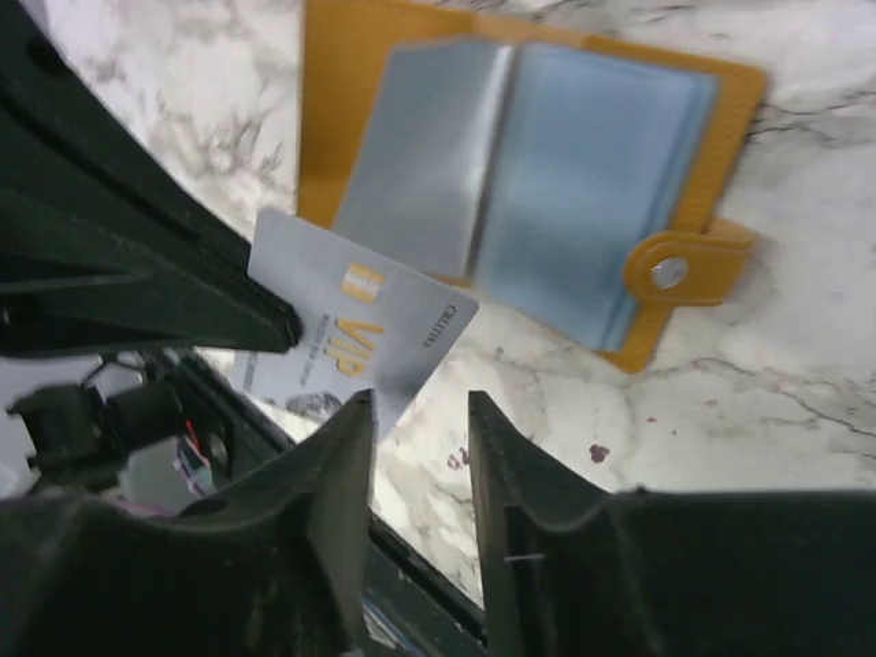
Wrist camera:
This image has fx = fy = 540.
To center on the card holder at pixel (701, 252), the arm must translate right.
The horizontal offset in the image from the tool tip to the white-grey VIP card at pixel (381, 322) is one centimetre to the left.
Counting only the direction the gripper points, the card holder at pixel (701, 252) is ahead of the jaw tips by three centimetres.
